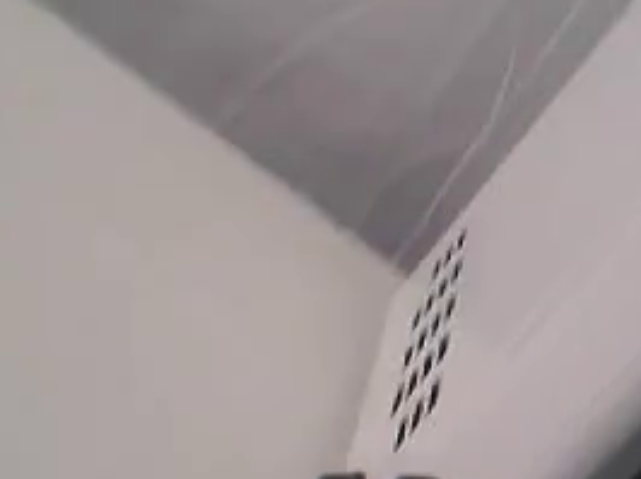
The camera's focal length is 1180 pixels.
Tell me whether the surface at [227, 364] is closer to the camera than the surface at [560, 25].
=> yes
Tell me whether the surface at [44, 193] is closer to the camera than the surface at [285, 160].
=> yes
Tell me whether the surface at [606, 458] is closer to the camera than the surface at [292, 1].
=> yes
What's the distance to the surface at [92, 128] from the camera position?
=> around 27.6 in
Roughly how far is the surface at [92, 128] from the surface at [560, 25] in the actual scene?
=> around 11.2 in
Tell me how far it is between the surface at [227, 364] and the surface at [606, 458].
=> around 11.5 in
